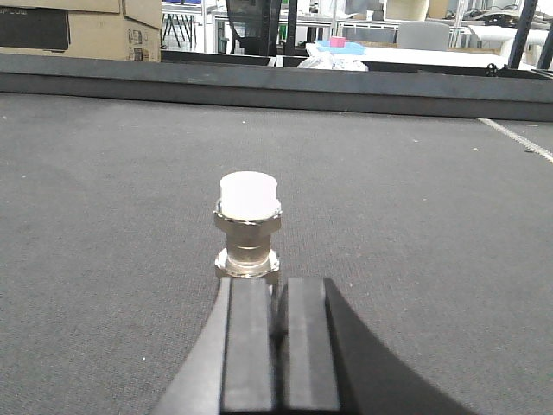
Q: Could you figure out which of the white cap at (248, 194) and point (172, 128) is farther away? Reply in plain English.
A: point (172, 128)
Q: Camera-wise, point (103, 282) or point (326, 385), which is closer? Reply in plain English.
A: Point (326, 385), by the look of it.
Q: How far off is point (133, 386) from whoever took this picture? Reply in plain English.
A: Depth: 25.9 cm.
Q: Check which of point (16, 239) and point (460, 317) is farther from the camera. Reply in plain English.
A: Point (16, 239) is the more distant one.
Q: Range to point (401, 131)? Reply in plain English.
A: Maybe 76.8 cm.
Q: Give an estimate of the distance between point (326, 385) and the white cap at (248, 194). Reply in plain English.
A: Just about 20.0 cm.
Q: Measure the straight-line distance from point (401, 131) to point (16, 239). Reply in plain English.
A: Looks like 61.3 cm.
